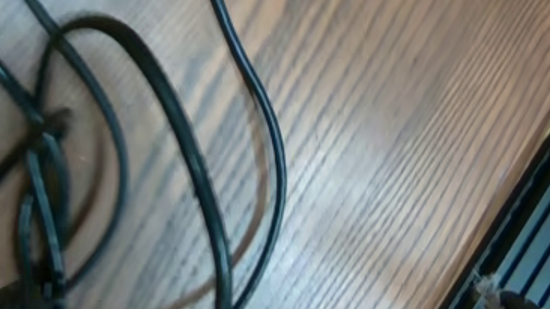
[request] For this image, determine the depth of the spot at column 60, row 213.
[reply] 19.3 cm from the camera.
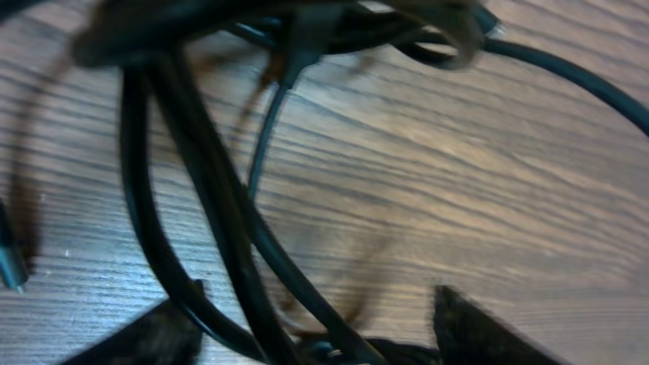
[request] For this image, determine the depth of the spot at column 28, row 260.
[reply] 12.1 cm from the camera.
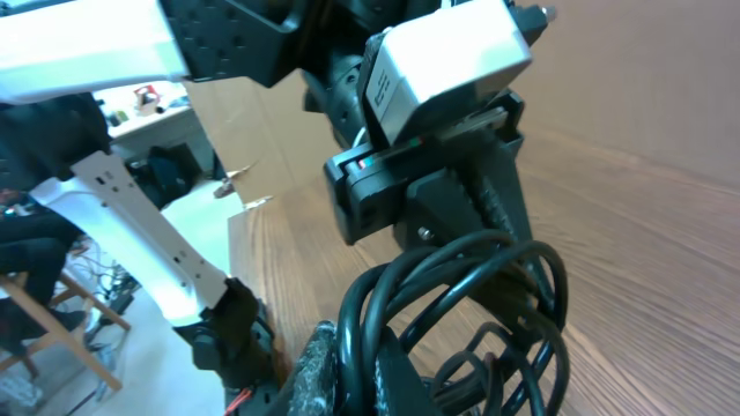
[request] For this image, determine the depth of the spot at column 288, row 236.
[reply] 82.7 cm from the camera.
